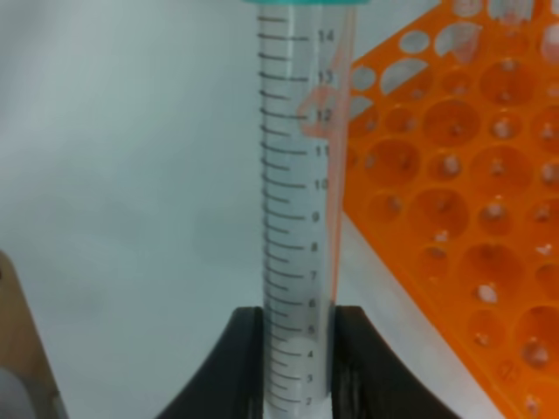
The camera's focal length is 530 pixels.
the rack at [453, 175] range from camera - 27.2 cm.
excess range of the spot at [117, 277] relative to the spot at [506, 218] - 10.0 cm.
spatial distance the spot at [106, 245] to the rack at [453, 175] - 23.4 cm.
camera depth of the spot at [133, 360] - 33.4 cm.
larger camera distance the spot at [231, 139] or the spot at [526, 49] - The spot at [231, 139].
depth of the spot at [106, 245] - 36.9 cm.
